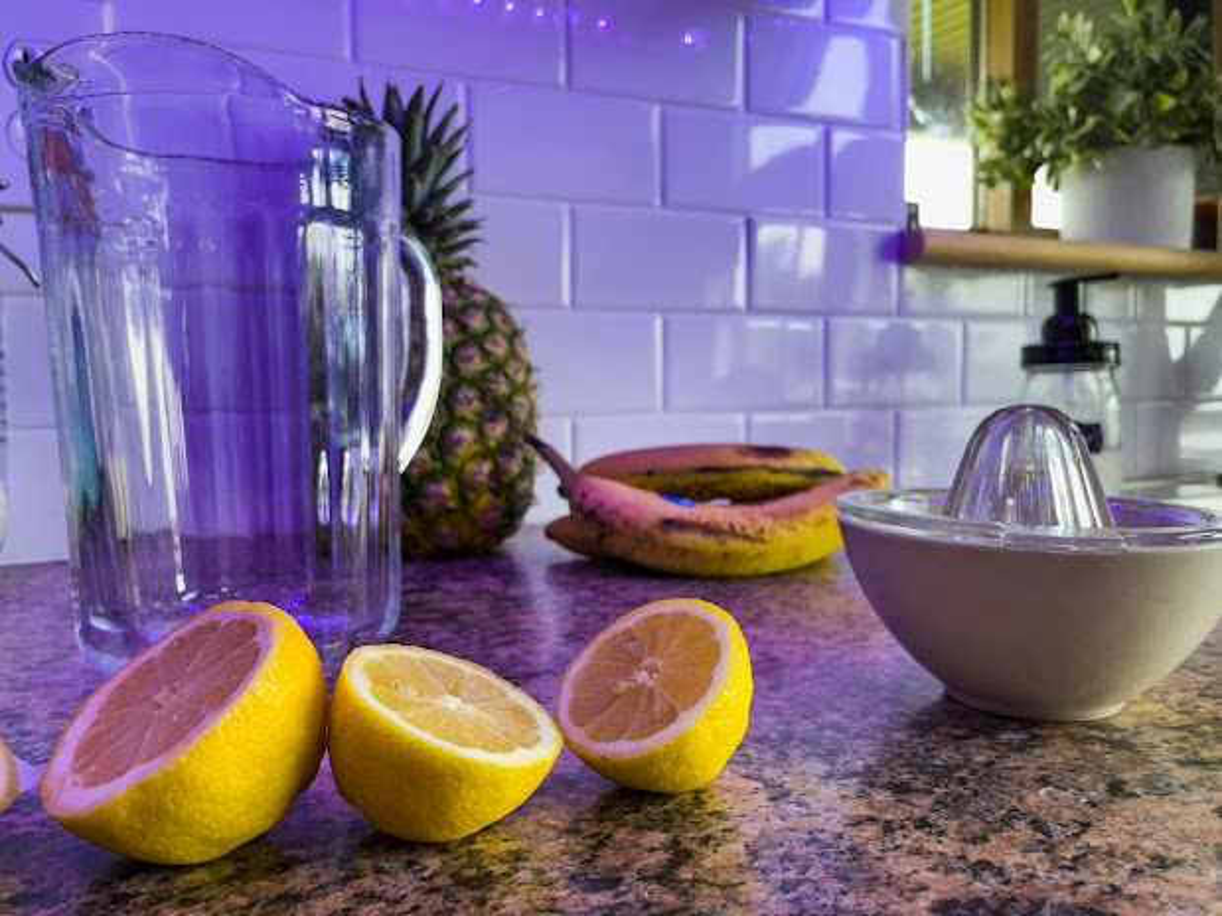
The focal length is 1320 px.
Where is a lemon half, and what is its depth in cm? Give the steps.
Pixel: (194, 739)
Edge pixels: (70, 830), (314, 650)
Size in pixels = sqrt((314 - 70)^2 + (830 - 650)^2) = 303 px
Physical size ≈ 8.6 cm
Depth = focal length * physical size / size in pixels = 1320 * 8.6 / 303 = 37.5 cm
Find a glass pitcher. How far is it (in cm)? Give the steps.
Pixel: (222, 342)
Edge pixels: (174, 40), (328, 668)
Size in pixels = sqrt((328 - 174)^2 + (668 - 40)^2) = 647 px
Physical size ≈ 24.0 cm
Depth = focal length * physical size / size in pixels = 1320 * 24.0 / 647 = 49.0 cm
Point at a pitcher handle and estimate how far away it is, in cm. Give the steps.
Pixel: (431, 346)
Edge pixels: (403, 470), (419, 241)
Size in pixels = sqrt((419 - 403)^2 + (470 - 241)^2) = 230 px
Physical size ≈ 9.9 cm
Depth = focal length * physical size / size in pixels = 1320 * 9.9 / 230 = 56.8 cm
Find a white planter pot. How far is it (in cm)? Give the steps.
Pixel: (1132, 198)
Edge pixels: (1063, 210), (1195, 188)
Size in pixels = sqrt((1195 - 1063)^2 + (210 - 188)^2) = 134 px
Physical size ≈ 10.8 cm
Depth = focal length * physical size / size in pixels = 1320 * 10.8 / 134 = 106.4 cm
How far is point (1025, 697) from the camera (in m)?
0.454
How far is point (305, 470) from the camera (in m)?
0.507
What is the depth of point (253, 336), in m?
0.491
